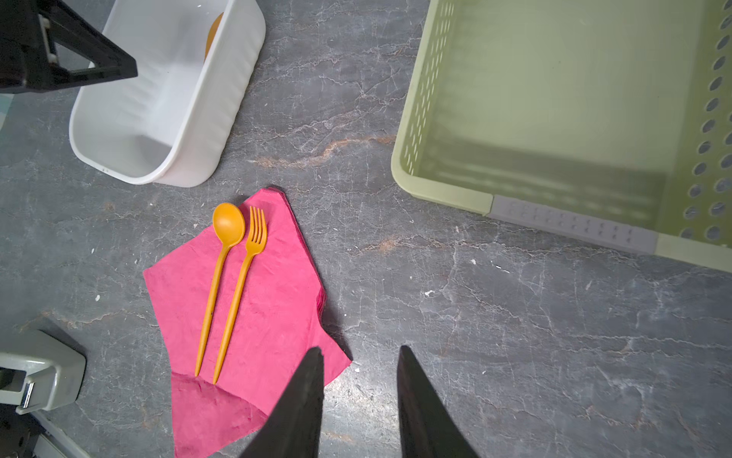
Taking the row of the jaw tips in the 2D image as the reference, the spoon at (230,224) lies above it.
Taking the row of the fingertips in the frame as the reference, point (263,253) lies above it.
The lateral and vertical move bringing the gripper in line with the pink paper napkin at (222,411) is 5 inches to the left and 7 inches down.
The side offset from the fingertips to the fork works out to 4 inches to the left.
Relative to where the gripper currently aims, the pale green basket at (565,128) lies 7 inches to the right and 2 inches up.
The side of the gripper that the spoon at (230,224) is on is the left.
